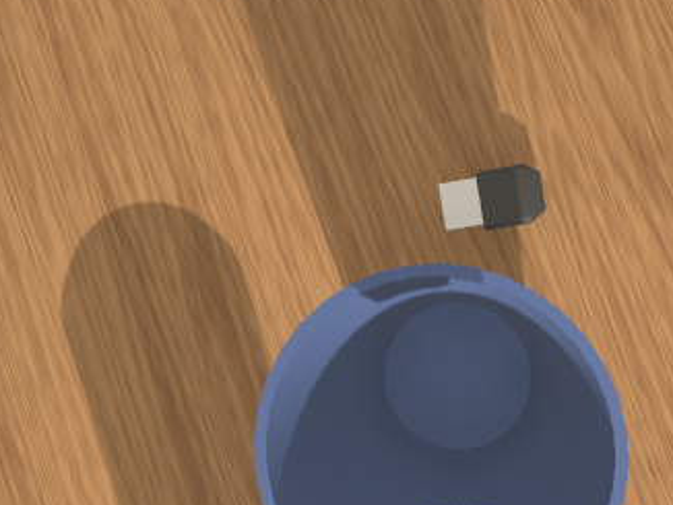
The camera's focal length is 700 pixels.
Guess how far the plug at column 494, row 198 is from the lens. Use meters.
0.256 m.
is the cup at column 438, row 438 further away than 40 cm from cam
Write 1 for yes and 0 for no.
0
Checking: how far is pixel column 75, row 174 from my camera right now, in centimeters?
About 31.1 cm from the camera.
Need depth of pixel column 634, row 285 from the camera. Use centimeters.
About 26.0 cm.
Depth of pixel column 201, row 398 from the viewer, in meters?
It's 0.298 m away.
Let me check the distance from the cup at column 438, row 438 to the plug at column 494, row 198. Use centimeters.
Looks like 9.6 cm.
